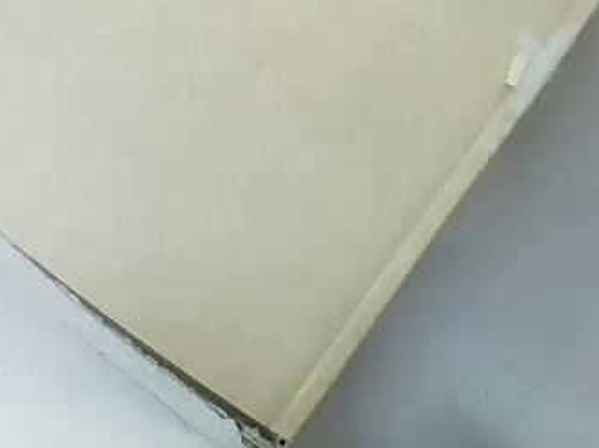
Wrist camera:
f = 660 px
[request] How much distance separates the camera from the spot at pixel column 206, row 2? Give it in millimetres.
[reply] Approximately 173 millimetres
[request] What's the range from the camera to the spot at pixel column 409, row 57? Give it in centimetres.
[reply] Approximately 16.5 centimetres
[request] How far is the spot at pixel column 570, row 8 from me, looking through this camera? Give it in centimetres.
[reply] Approximately 16.7 centimetres
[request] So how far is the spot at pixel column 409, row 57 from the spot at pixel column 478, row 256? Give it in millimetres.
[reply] Approximately 105 millimetres
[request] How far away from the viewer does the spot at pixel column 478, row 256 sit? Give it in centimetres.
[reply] Approximately 24.4 centimetres
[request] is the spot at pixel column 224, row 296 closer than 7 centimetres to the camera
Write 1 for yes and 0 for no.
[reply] 0
